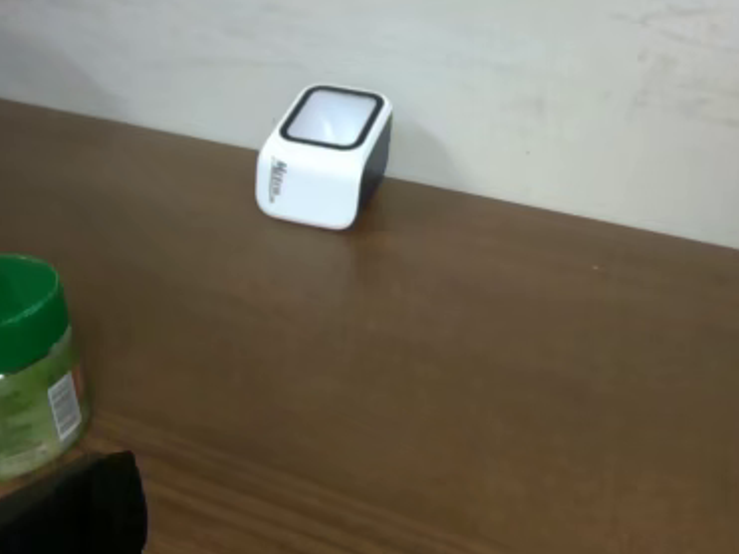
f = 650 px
(1) Can you tell me the distance from the gripper's fingers to the small barcode at column 68, row 415?
Solution: 276 mm
